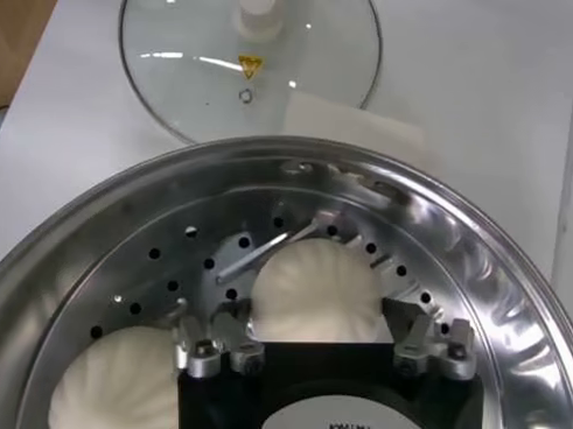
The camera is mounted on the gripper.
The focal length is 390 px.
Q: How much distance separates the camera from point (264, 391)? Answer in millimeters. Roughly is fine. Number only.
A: 137
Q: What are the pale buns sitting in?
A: A shiny metal pan with holes
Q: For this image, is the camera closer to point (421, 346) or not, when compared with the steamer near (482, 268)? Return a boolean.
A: true
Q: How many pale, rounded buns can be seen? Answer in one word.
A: Two
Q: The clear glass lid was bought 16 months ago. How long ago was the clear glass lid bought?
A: 16 months ago
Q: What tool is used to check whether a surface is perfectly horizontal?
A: A spirit level
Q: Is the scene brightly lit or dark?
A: Brightly lit
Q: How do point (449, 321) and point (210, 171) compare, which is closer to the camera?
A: point (210, 171)
